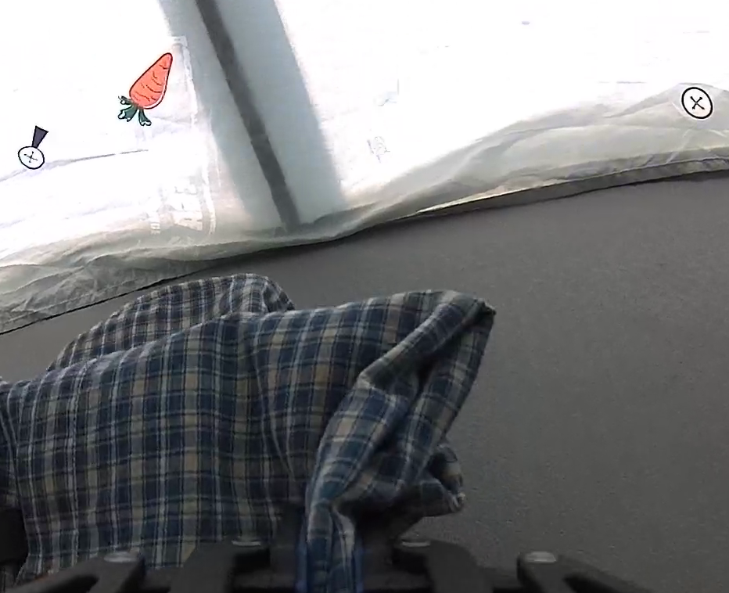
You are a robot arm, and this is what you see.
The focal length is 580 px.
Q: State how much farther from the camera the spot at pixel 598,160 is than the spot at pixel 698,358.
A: Roughly 0.161 m farther from the camera.
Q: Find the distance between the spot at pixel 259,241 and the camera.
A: 0.481 m.
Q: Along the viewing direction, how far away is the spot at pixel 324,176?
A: Looks like 0.462 m.
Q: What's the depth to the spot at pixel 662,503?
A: About 0.217 m from the camera.
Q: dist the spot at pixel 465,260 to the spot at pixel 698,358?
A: Roughly 0.176 m in a straight line.
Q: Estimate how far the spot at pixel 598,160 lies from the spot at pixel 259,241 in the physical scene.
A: My estimate is 0.286 m.
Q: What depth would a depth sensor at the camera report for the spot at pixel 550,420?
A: I'd estimate 0.272 m.
